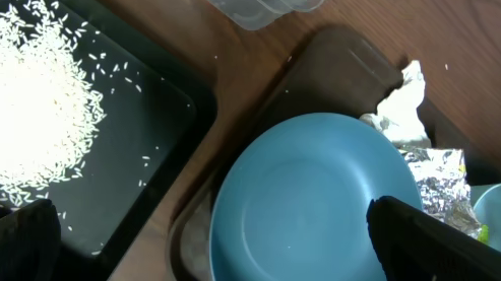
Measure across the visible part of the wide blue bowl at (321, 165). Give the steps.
Physical span ≈ 18.7 cm
Edges: (217, 197), (419, 197)
Apparent span = 419 - 217 = 202 px
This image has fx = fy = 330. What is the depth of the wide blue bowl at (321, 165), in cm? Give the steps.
Depth = focal length · physical span / apparent span = 330 · 18.7 / 202 = 30.5 cm
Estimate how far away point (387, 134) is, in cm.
33.2
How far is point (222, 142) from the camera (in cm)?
30.5
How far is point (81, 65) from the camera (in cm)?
27.7
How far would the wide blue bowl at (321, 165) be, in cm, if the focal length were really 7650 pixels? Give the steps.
Depth = focal length · physical span / apparent span = 7650 · 18.7 / 202 = 708.2 cm
